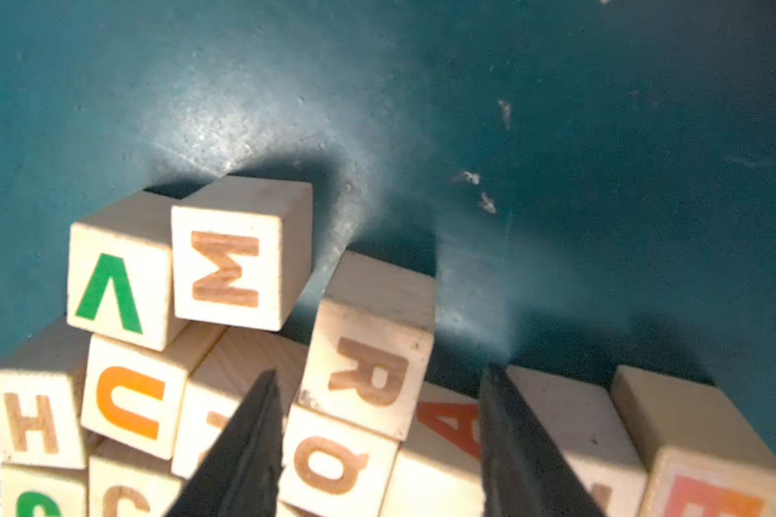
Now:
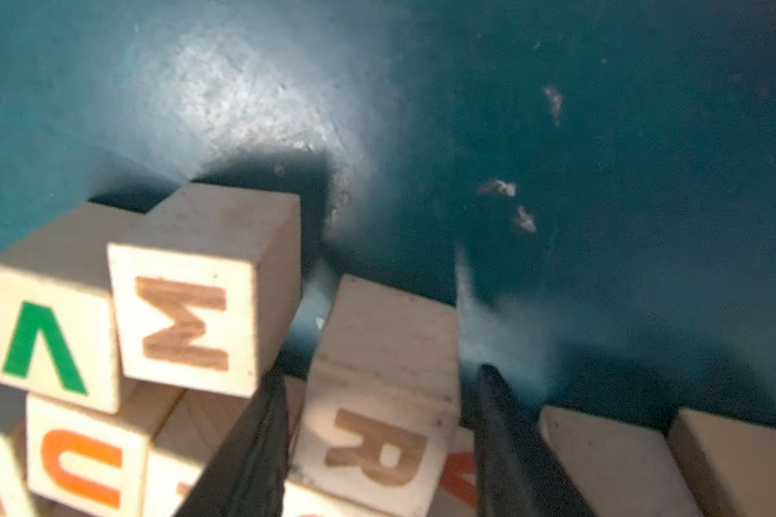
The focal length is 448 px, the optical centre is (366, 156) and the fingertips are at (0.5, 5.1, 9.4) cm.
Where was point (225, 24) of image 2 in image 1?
[261, 52]
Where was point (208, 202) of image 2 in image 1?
[242, 185]
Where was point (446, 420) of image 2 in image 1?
[423, 344]
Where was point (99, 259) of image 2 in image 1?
[161, 220]
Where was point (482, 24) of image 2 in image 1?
[451, 52]
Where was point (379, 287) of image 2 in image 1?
[373, 260]
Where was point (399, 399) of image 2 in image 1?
[386, 327]
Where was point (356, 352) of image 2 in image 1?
[354, 297]
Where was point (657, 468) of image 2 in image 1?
[598, 409]
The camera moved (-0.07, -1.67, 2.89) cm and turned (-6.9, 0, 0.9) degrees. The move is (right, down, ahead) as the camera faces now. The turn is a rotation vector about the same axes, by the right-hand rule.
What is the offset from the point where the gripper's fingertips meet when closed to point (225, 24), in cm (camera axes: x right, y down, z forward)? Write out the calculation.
Same point in image 1: (261, 52)
Lens distortion: small
Corrected for the turn = (261, 52) rotated by (6.9, 0, -0.9) degrees = (255, -5)
Parallax in x = 255 - 225 = 30 px
Pixels from centre = 255 - 366 = -111 px
Depth = (focal length · move right - pixels from centre · move ahead) / parallax = (448 · (-0.07) - (-111) · 2.89) / 30 = (-31.36 - (-320.79)) / 30 = 289.43 / 30 = 9.6 cm
Right of the camera ≈ -3.1 cm
Down from the camera ≈ -2.7 cm
From the fingertips = (right, down, depth) - fingertips = (-3.1, -2.7, 9.6) - (0.5, 5.1, 9.4) = (-3.6, -7.8, 0.2) cm
Would closing now pinch that exact spot? no
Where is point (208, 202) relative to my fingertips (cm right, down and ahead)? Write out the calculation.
Same point in image 1: (242, 185)
Lens distortion: small
Corrected for the turn = (242, 185) rotated by (6.9, 0, -0.9) degrees = (242, 133)
Parallax in y = 133 - 202 = -69 px
Pixels from centre = 133 - 156 = -23 px
Depth = (focal length · move down - pixels from centre · move ahead) / parallax = (448 · (-1.67) - (-23) · 2.89) / (-69) = (-748.16 - (-66.47)) / (-69) = -681.69 / (-69) = 9.9 cm
Right of the camera = (x - centre x) · depth / focal length = (208 - 366) · 9.9 / 448 = -3.5 cm
Down from the camera = (y - centre y) · depth / focal length = (202 - 156) · 9.9 / 448 = 1.0 cm
From the fingertips = (right, down, depth) - fingertips = (-3.5, 1.0, 9.9) - (0.5, 5.1, 9.4) = (-4.0, -4.1, 0.5) cm
Would closing now pinch that exact spot? no
